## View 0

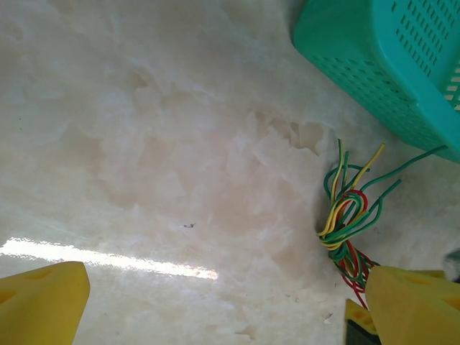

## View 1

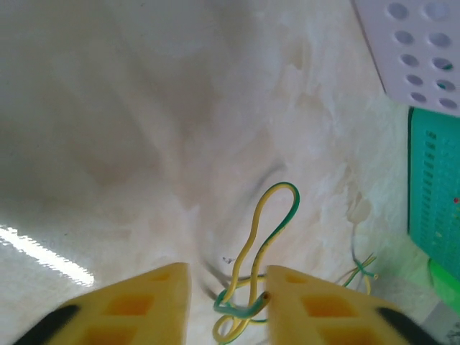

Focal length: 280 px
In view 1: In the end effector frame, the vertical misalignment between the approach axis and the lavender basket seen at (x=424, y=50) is 67 millimeters up.
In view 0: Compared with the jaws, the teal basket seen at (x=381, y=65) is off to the right.
